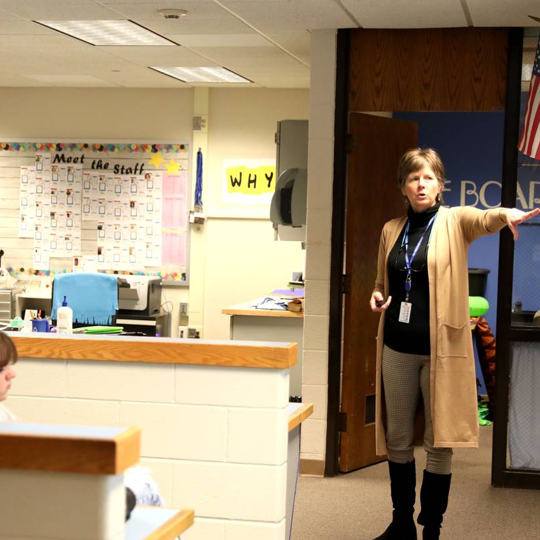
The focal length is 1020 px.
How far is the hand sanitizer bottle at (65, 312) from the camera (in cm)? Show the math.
Opposite edges: (65, 296), (65, 333)
Real span: about 19.5 cm
Span in pixels = 333 - 296 = 37 px
Distance from the camera = focal length * real span / span in pixels = 1020 * 19.5 / 37 = 537.6 cm
